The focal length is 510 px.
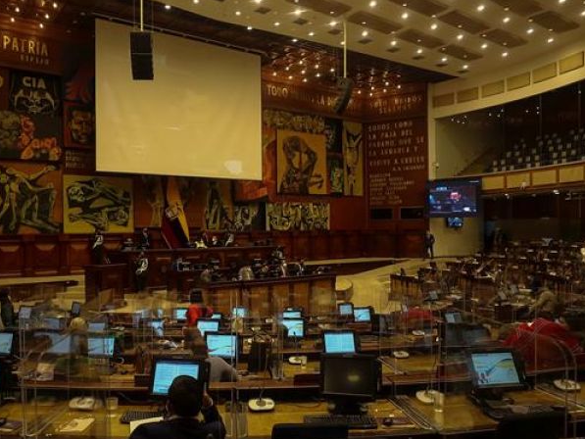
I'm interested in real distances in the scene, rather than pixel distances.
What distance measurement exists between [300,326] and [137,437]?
4.11 m

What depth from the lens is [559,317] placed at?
733 cm

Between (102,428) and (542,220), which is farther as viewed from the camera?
(542,220)

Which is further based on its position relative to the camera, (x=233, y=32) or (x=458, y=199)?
(x=458, y=199)

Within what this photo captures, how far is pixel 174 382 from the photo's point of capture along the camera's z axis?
2876mm

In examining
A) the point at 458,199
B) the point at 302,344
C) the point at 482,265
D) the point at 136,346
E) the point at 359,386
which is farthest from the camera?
the point at 458,199

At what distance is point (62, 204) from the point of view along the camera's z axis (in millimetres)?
13224

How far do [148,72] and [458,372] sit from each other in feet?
25.5

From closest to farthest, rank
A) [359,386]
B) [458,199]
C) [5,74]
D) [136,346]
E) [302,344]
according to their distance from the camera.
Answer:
[359,386], [136,346], [302,344], [5,74], [458,199]

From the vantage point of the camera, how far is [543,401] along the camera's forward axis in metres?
4.00

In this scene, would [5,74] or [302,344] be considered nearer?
[302,344]

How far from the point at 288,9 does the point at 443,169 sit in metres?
10.4

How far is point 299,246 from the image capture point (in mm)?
18726

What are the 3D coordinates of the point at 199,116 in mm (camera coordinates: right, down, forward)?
(-2799, -3058, 14979)

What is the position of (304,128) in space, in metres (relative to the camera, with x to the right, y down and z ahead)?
(0.37, -3.40, 19.46)

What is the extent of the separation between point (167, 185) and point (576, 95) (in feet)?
50.8

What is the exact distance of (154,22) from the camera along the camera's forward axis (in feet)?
45.0

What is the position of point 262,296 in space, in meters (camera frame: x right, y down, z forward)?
(-0.72, 1.75, 11.45)

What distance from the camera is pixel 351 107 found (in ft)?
70.2

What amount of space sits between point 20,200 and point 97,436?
11.4 m

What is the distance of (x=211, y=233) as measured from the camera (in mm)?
16281

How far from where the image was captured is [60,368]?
2.73m

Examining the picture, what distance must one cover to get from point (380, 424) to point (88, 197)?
1197cm
